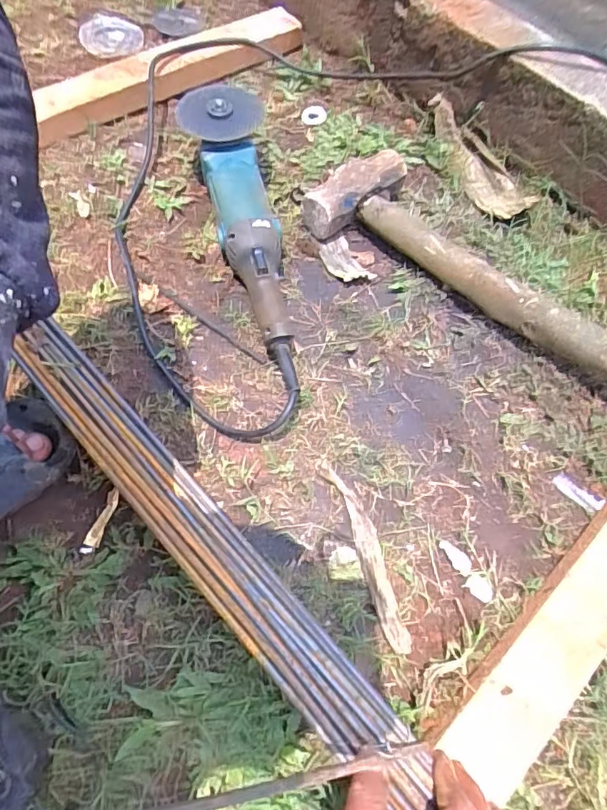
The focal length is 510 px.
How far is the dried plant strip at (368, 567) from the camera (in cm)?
43.6
